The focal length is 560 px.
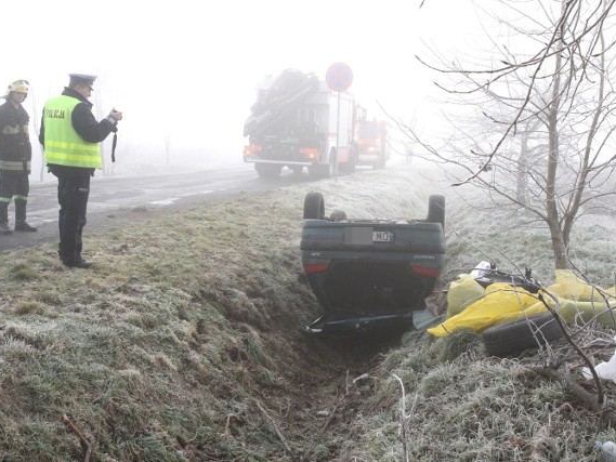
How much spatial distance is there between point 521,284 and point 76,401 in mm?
3557

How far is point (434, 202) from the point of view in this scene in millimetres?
6411

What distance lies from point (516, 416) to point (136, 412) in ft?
7.08

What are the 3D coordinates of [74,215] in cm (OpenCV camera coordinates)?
(-209, -14, 508)

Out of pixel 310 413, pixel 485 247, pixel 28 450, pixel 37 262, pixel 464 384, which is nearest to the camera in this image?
pixel 28 450

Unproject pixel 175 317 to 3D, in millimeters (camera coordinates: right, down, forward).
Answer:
(-1071, 703, 4592)

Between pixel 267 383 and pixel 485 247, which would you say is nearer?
pixel 267 383

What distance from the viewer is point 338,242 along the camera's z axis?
560cm

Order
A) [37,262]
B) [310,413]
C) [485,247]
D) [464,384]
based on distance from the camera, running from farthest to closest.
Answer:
[485,247]
[37,262]
[310,413]
[464,384]

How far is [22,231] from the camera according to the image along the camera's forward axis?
711 centimetres

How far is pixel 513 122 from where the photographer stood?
1914 millimetres

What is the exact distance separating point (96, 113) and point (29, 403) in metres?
36.8

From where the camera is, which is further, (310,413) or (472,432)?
(310,413)

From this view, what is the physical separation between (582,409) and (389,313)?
116 inches

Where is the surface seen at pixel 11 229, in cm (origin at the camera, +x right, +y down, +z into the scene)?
(-366, -1, 702)

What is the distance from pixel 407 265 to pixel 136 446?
320 centimetres

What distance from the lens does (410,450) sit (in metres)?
3.11

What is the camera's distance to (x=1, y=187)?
23.1ft

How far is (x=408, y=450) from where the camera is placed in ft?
10.2

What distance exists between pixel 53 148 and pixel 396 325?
3.64m

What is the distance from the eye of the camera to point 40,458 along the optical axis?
2.70 meters

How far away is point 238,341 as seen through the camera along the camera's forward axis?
4.87 meters
